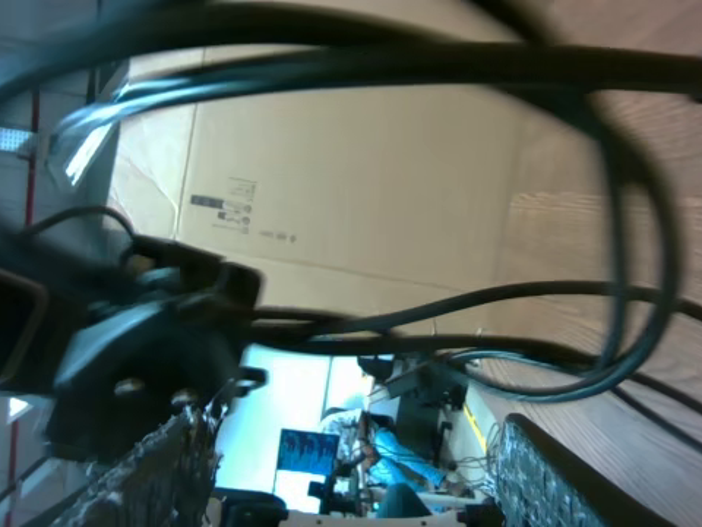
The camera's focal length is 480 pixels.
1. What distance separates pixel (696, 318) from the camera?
Depth: 43.4 cm.
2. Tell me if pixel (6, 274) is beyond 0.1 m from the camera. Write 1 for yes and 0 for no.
1
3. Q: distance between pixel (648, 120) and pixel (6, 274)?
That's roughly 63.6 cm.
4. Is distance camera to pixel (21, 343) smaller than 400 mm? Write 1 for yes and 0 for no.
1
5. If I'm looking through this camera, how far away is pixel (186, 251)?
Roughly 24.2 cm from the viewpoint.
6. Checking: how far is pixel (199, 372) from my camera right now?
18.6 cm, roughly.
